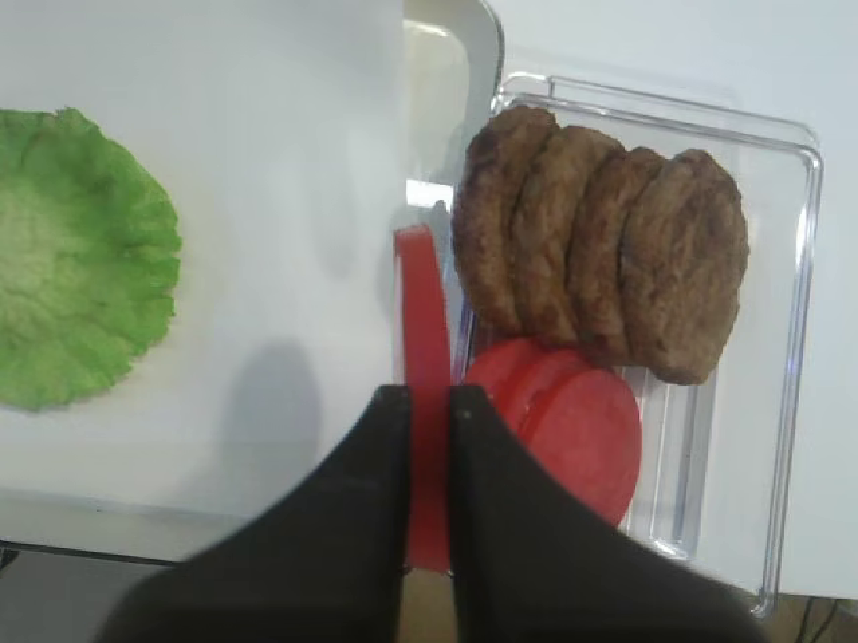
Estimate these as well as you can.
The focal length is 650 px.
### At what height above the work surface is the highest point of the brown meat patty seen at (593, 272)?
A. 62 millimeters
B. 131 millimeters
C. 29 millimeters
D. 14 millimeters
A

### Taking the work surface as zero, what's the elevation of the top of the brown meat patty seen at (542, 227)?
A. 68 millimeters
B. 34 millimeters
A

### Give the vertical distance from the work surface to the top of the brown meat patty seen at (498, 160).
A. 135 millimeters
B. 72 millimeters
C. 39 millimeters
B

